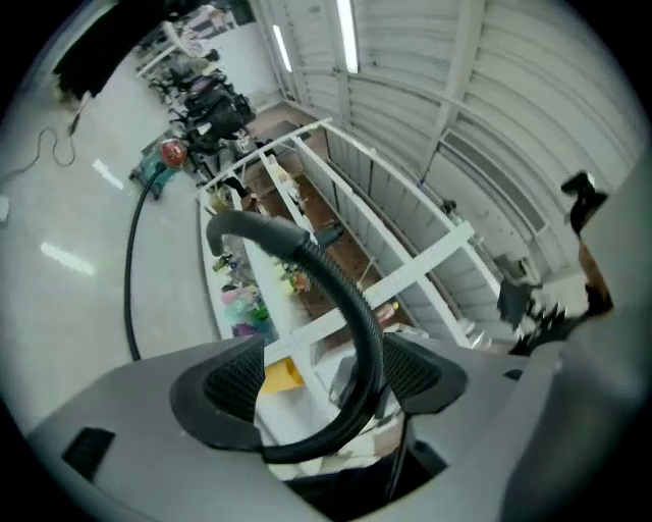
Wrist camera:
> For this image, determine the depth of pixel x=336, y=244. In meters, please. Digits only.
1.671
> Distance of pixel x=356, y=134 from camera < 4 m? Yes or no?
Yes
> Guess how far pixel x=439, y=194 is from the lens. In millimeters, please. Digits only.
1492
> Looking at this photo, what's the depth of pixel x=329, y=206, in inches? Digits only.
73.2
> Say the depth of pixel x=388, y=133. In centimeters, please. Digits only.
193.5
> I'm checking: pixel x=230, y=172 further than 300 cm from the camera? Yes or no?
No
